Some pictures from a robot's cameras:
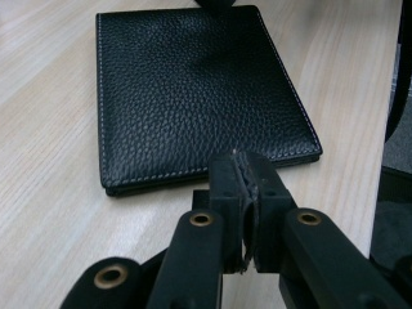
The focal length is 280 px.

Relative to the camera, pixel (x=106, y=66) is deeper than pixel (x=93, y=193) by 25 mm.
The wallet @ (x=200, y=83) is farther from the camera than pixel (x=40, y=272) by 38 mm.
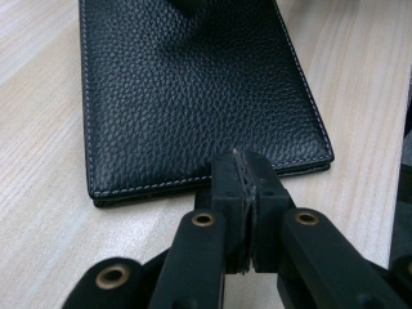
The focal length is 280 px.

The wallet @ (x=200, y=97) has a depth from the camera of 124 mm.
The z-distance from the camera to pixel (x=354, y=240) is 105 mm.
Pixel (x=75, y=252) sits 103 mm from the camera.
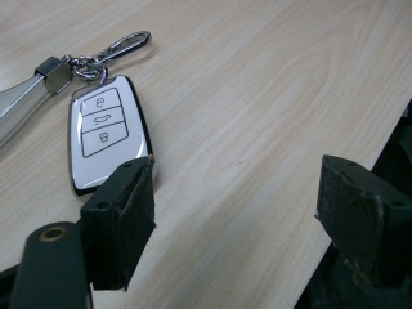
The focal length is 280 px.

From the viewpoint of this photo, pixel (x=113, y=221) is 67 mm away.
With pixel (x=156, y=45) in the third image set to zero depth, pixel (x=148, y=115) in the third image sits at -28 mm.
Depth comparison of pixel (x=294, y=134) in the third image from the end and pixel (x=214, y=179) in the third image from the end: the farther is pixel (x=294, y=134) in the third image from the end.
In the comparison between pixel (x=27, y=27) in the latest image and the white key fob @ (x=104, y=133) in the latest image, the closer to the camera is the white key fob @ (x=104, y=133) in the latest image.
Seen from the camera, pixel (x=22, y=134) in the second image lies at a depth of 128 mm.
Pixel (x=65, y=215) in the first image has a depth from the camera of 118 mm.
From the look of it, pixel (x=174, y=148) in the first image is 125 mm from the camera.
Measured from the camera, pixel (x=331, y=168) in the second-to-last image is 121 mm away.
